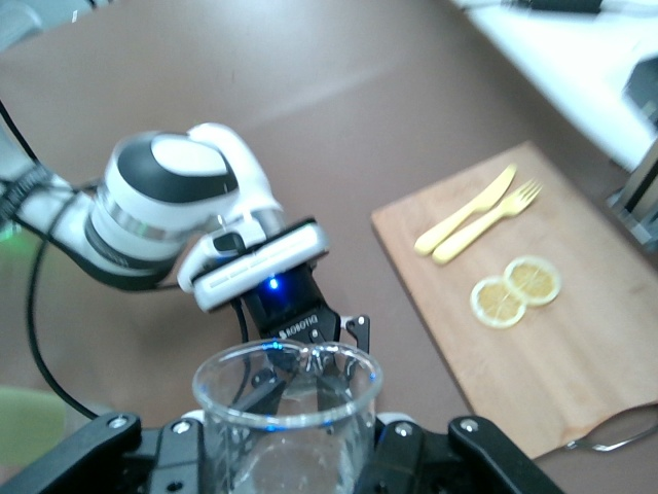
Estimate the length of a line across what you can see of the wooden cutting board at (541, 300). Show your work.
True size ≈ 32.6 cm
Endpoints: (470, 168), (605, 419)
Size in pixels = √((605 - 470)² + (419 - 168)²) = 285 px
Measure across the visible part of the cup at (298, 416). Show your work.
True size ≈ 5.1 cm
Endpoints: (205, 416), (374, 416)
Size in pixels = 374 - 205 = 169 px
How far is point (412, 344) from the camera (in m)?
0.468
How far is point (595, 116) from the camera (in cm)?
55.7
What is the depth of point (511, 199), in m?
0.498
